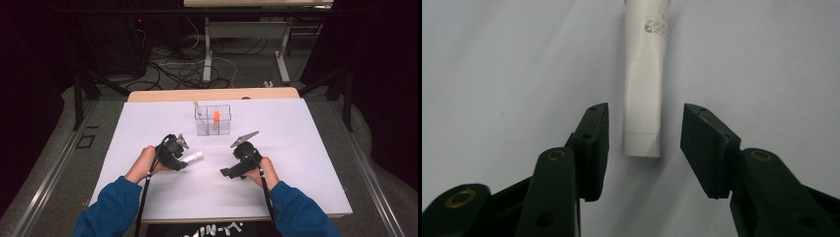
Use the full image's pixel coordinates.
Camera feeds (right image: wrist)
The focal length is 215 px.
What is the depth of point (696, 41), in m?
0.133
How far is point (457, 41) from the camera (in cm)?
14.7
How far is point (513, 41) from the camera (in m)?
0.143
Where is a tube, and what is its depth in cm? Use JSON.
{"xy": [645, 93], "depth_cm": 11.3}
